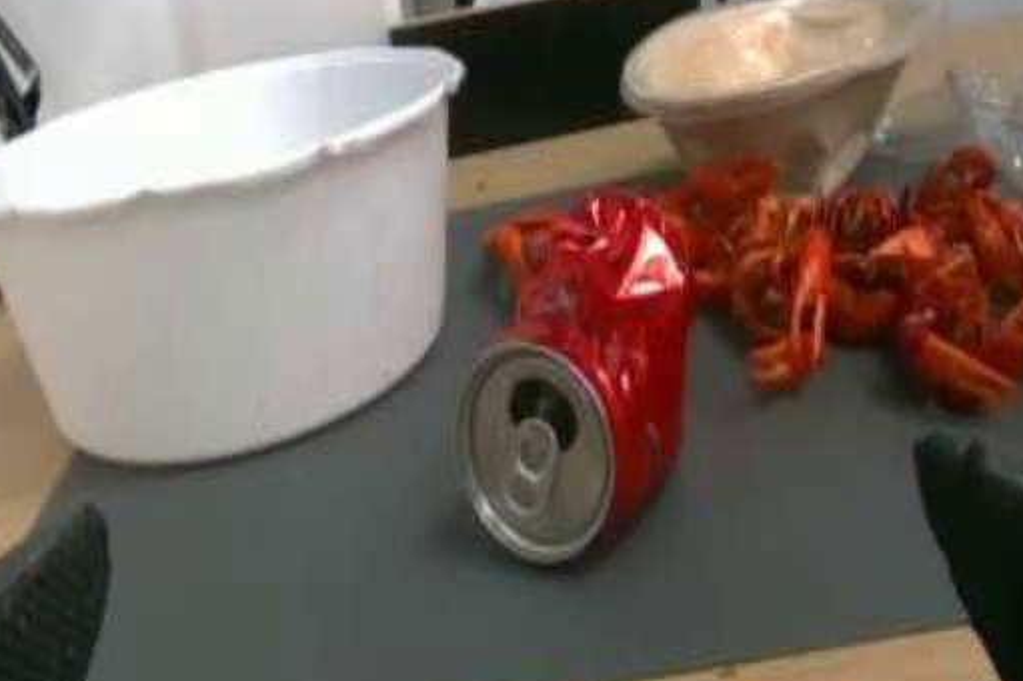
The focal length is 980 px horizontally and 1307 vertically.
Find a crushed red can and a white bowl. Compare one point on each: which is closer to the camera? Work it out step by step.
Crushed red can: pixel (575, 403), depth ≈ 28.5 cm
White bowl: pixel (215, 243), depth ≈ 35.2 cm
Depths: 28.5 < 35.2
Closer: crushed red can
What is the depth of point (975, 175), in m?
0.43
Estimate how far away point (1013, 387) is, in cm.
33.7
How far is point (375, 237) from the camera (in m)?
0.39
